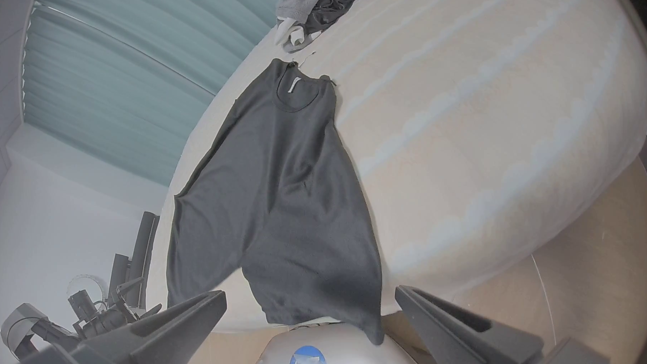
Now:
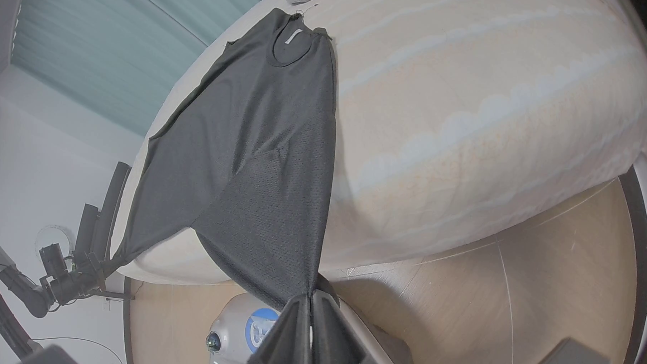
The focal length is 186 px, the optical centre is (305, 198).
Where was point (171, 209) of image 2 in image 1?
[210, 274]
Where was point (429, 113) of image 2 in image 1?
[452, 196]
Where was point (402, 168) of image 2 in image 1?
[431, 253]
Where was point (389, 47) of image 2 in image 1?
[403, 113]
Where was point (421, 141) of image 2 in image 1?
[447, 226]
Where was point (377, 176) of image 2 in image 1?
[409, 262]
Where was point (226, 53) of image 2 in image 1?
[236, 113]
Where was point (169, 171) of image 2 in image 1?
[201, 235]
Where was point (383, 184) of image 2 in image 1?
[415, 268]
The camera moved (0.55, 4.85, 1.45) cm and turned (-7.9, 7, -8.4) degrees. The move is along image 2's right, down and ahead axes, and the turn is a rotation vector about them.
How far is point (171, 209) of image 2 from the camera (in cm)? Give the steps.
In image 1: (210, 274)
Lens distortion: too large to triangulate
Depth ≈ 27.0 cm
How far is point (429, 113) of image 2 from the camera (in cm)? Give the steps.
In image 1: (452, 196)
Lens distortion: too large to triangulate
Depth ≈ 9.4 cm
